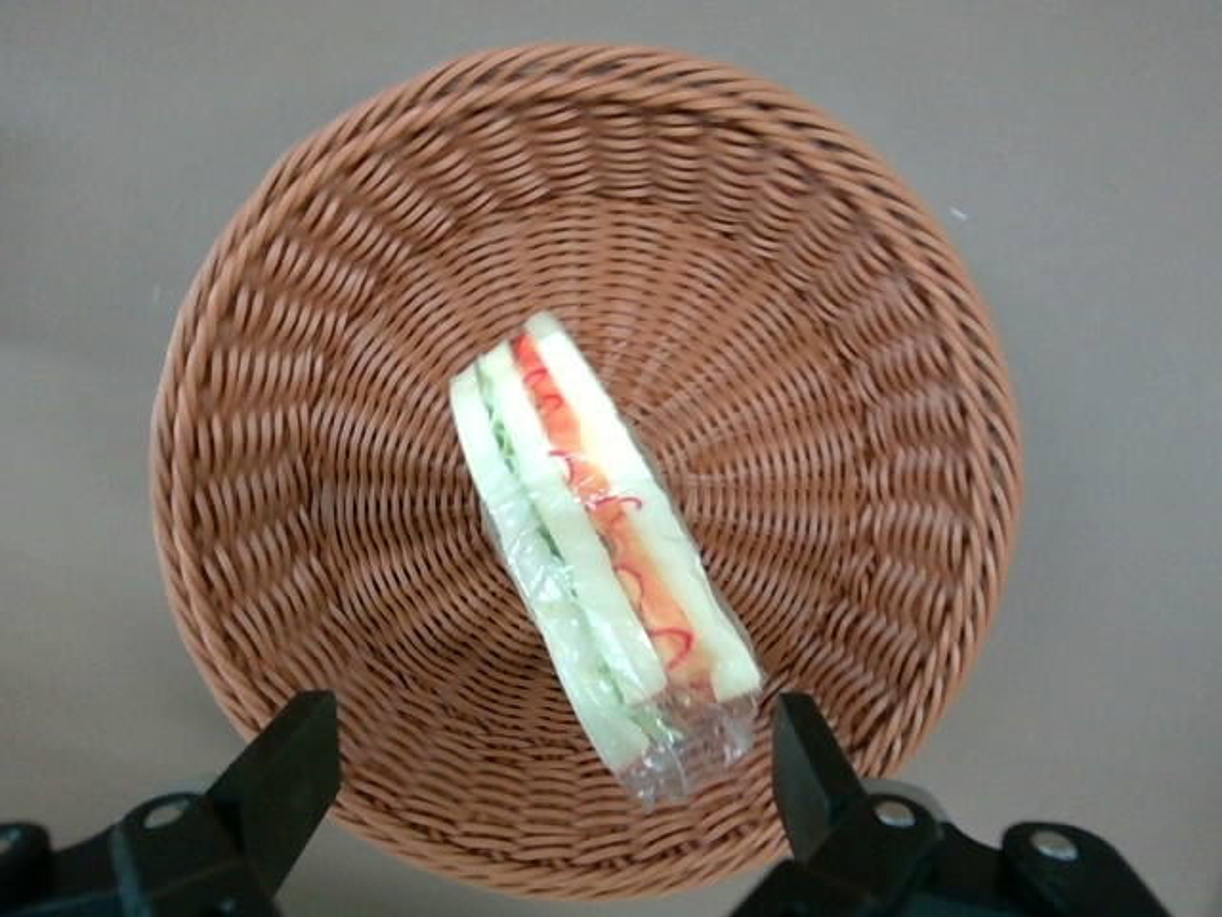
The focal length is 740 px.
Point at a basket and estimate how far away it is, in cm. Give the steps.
Pixel: (361, 285)
Endpoints: (230, 719), (933, 222)
Span in pixels = √((933 − 230)² + (719 − 222)²) = 861 px
Actual span ≈ 29.1 cm
Distance = focal length × actual span ÷ span in pixels = 740 × 29.1 ÷ 861 = 25.0 cm
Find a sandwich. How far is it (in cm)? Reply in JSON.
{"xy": [594, 554], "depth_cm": 20.5}
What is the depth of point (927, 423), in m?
0.262
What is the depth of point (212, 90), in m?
0.280
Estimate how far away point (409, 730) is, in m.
0.291
